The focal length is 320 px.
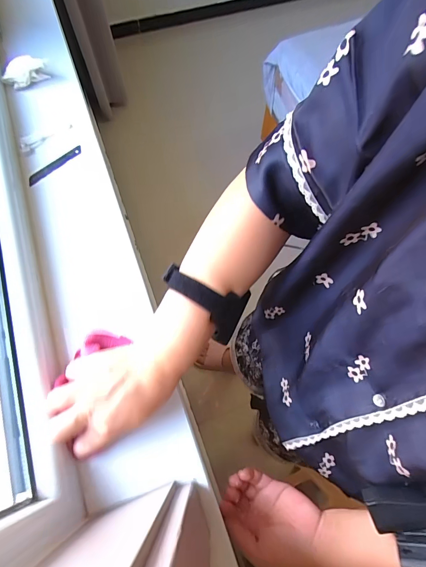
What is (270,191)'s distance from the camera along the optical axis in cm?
27.3

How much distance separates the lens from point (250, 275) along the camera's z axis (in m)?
0.31

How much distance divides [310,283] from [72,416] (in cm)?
26.3

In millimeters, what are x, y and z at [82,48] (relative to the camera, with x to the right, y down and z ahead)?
(-703, -1265, 1725)

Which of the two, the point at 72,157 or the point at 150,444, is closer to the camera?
the point at 150,444

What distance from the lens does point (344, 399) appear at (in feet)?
1.00

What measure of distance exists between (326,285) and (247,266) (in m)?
0.08

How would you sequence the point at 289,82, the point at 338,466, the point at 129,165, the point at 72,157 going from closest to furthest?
the point at 338,466 → the point at 72,157 → the point at 289,82 → the point at 129,165

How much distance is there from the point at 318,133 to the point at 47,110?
1.784 feet

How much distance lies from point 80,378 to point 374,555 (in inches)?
12.86

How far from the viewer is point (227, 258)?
0.957ft

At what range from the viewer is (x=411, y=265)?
0.21m

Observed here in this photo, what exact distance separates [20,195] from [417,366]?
0.56m

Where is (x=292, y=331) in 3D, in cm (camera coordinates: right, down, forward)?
(9.4, 5.7, 38.0)

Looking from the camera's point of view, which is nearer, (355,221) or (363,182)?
(363,182)

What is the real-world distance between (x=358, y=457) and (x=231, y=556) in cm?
16.3

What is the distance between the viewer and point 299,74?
4.081 feet

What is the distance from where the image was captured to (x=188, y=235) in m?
2.00

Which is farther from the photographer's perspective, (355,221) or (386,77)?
(355,221)

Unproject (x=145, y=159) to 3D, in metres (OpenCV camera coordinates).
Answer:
(-0.367, -0.675, 1.738)

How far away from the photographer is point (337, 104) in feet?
0.72

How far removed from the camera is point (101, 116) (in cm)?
192.2

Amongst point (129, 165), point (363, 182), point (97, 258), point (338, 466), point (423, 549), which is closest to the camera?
point (363, 182)
